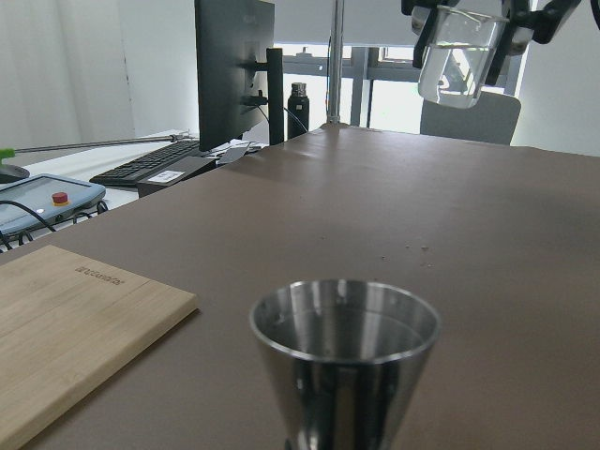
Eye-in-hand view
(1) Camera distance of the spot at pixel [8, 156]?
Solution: The camera is 1.060 meters from the spot at pixel [8, 156].
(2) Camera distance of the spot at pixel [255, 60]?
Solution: The camera is 1.140 meters from the spot at pixel [255, 60].
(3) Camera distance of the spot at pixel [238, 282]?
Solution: The camera is 0.517 meters from the spot at pixel [238, 282].
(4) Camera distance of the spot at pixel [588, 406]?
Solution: The camera is 0.353 meters from the spot at pixel [588, 406].
